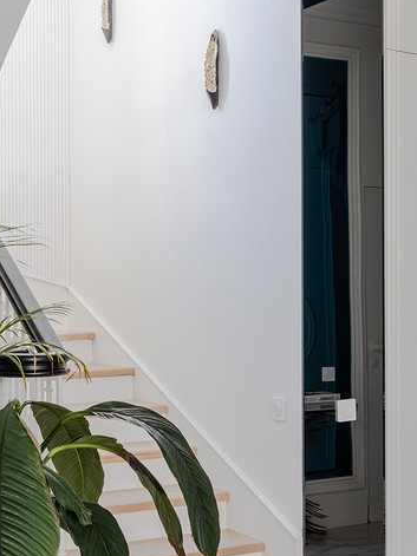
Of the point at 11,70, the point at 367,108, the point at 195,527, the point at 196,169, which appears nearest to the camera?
the point at 195,527

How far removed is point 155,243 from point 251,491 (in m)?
1.43

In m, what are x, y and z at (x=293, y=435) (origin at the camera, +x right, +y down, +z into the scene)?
(0.34, 0.63, 3.89)

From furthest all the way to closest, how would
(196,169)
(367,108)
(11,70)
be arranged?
(11,70), (196,169), (367,108)

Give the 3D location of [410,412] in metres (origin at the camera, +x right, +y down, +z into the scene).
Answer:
(0.82, 0.55, 3.95)

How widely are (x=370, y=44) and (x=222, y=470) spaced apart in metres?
1.95

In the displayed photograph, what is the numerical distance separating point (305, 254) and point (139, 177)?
154 cm

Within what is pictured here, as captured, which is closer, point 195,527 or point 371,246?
point 195,527

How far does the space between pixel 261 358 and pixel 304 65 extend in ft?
3.99

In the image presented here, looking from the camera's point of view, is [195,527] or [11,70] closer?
[195,527]

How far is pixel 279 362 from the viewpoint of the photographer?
400 cm

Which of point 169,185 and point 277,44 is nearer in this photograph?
point 277,44

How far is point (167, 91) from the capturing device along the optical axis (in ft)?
16.0

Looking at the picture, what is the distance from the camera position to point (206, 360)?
4.55m

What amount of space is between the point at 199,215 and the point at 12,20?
1717 millimetres

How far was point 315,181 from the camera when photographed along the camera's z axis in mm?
3830

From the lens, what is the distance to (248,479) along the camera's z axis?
4.21 m

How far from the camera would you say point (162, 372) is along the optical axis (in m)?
4.92

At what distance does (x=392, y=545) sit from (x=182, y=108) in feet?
7.35

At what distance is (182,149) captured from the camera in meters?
4.72

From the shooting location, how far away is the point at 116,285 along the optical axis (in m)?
5.37

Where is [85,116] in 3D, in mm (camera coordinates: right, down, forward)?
(-719, -947, 5765)

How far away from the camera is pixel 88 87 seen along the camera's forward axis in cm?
575
